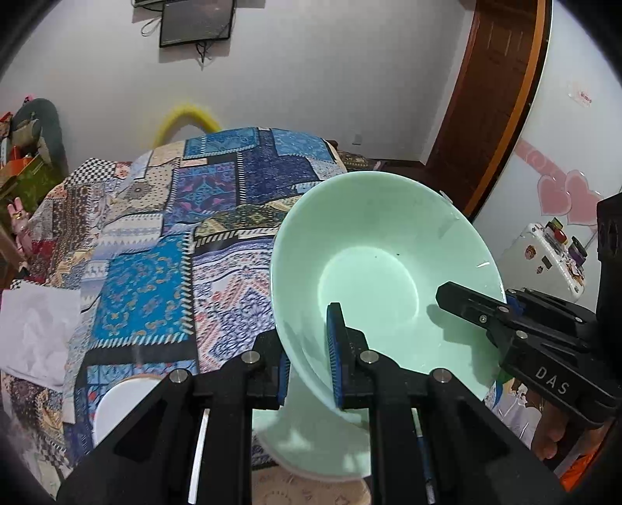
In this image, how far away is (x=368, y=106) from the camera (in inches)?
60.74

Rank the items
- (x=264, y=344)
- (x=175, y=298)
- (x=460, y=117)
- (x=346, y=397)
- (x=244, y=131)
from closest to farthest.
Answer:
(x=346, y=397) < (x=264, y=344) < (x=175, y=298) < (x=244, y=131) < (x=460, y=117)

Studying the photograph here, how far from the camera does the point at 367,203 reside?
146 millimetres

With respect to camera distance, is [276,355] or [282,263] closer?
[276,355]

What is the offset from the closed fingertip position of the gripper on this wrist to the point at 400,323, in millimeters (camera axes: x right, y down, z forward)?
(59, 13, 16)

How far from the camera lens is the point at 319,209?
126 millimetres

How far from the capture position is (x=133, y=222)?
452mm

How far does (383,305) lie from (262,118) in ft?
5.048

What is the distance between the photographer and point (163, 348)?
0.250 metres

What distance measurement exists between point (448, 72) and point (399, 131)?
0.819m

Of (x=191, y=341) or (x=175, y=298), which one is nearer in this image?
(x=191, y=341)

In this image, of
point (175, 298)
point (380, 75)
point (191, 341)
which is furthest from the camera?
point (380, 75)

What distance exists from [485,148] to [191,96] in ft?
7.051

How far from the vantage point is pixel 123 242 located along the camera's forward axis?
1.415ft

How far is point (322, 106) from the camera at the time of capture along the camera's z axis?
4.702ft

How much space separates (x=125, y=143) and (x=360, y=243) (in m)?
1.616

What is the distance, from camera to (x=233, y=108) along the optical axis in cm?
122.5

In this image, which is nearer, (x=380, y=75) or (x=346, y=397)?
(x=346, y=397)

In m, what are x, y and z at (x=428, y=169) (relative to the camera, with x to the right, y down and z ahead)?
(1.168, -0.815, 2.079)

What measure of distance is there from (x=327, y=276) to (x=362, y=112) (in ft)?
5.973

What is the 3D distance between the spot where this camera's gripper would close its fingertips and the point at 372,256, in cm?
6.0

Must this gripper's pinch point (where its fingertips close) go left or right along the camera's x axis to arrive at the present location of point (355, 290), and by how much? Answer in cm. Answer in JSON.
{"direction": "right", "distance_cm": 2.8}

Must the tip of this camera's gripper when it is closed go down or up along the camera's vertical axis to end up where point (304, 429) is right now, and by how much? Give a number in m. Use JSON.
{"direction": "down", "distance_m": 0.155}

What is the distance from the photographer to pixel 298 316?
0.362ft

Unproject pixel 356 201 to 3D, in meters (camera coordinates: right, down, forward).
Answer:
(0.027, -0.030, 0.141)

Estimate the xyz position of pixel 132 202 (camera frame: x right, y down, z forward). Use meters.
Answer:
(-0.481, -0.130, 0.499)

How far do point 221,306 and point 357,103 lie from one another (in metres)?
1.722
